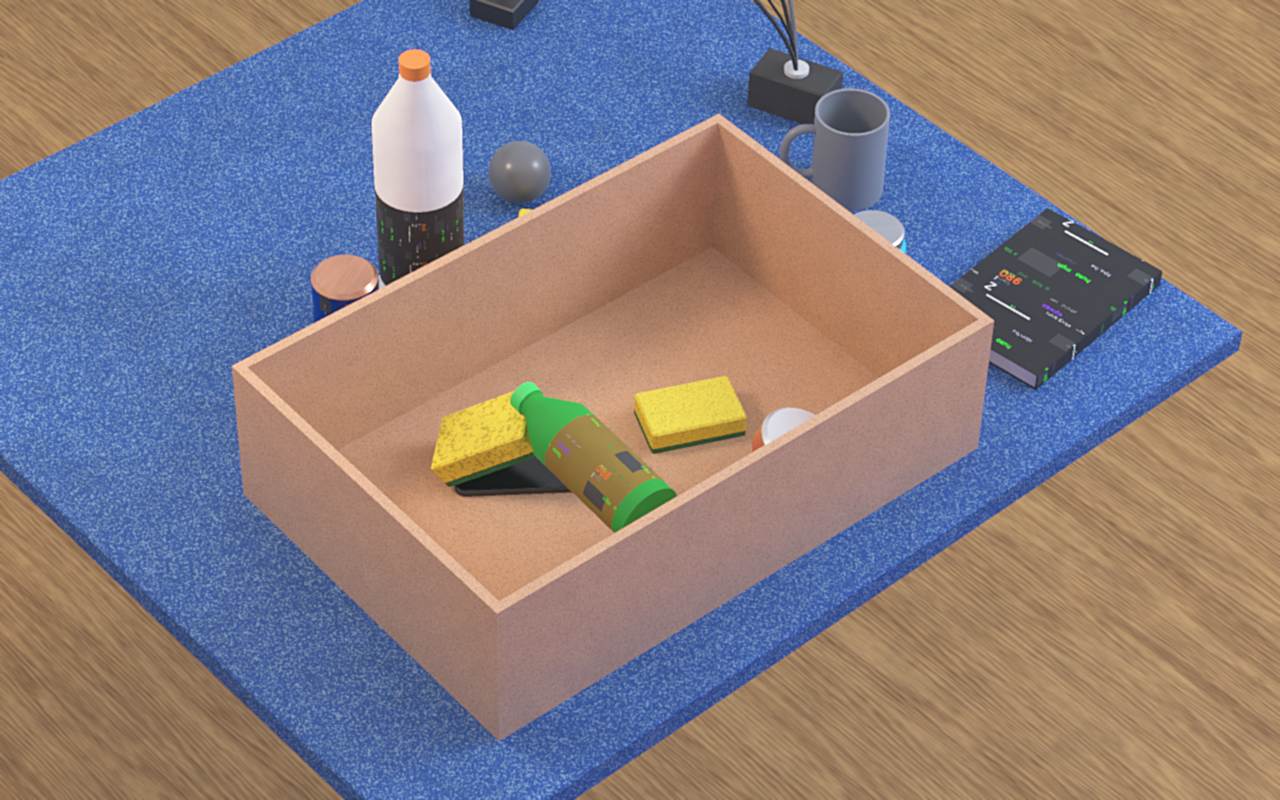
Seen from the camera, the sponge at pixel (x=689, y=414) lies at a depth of 3.2 meters.
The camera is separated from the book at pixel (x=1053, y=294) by 3.4 meters.
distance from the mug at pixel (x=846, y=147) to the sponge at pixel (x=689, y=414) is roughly 0.4 meters
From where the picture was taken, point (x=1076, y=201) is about 4.9 meters away.
